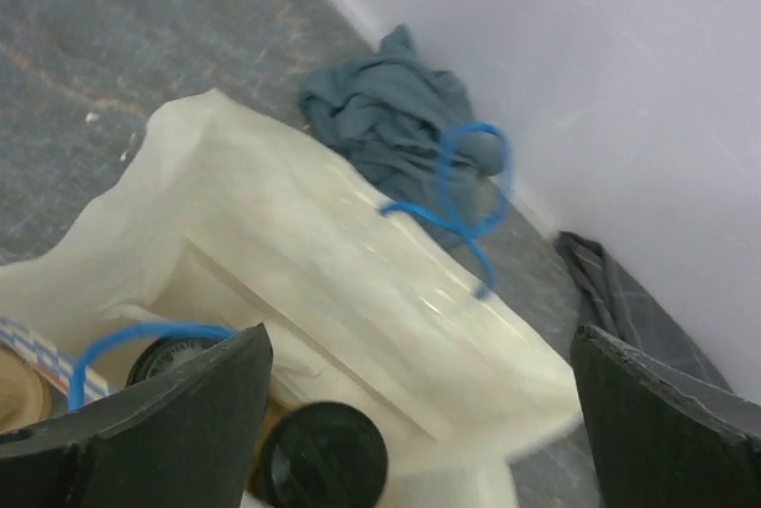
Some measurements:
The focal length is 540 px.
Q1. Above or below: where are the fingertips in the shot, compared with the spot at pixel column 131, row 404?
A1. above

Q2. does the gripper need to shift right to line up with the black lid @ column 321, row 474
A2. nope

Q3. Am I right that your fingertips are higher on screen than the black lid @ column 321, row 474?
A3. yep

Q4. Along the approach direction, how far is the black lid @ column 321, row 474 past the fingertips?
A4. 4.2 centimetres

